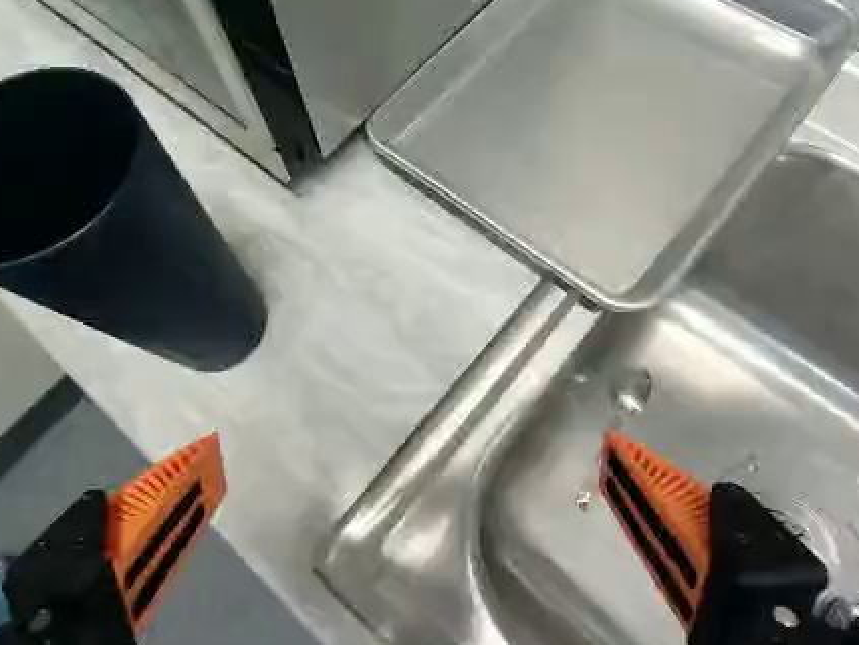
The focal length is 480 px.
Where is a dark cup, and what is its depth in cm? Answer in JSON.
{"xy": [47, 192], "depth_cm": 22.3}
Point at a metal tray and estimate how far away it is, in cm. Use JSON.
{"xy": [620, 93], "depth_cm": 37.6}
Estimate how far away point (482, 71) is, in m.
0.389
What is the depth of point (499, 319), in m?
0.319
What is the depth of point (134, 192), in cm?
17.0
